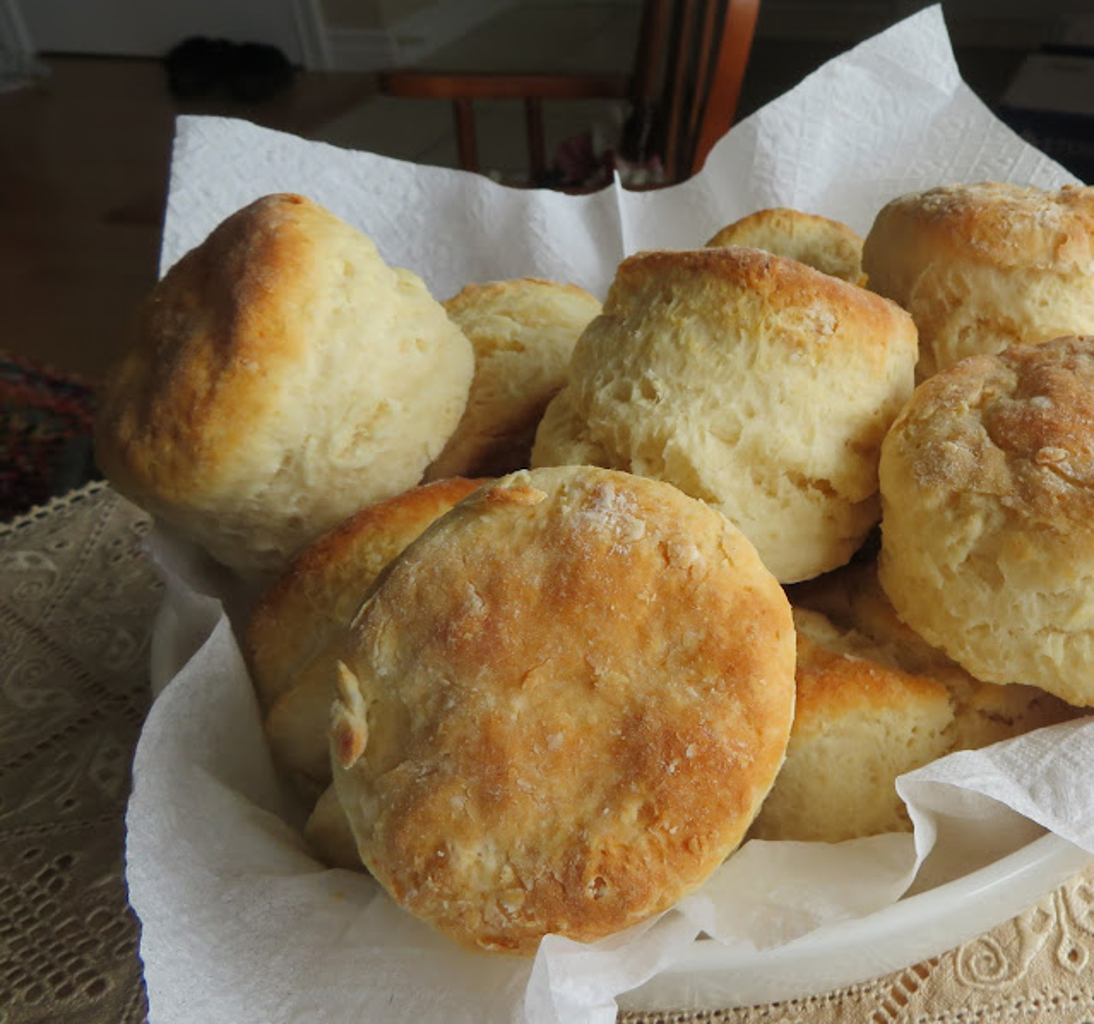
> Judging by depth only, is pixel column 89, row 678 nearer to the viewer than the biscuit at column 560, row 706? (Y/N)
N
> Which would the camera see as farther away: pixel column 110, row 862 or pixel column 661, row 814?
pixel column 110, row 862
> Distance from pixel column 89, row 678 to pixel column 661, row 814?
about 12.8 cm
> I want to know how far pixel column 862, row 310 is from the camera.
about 23.0 cm
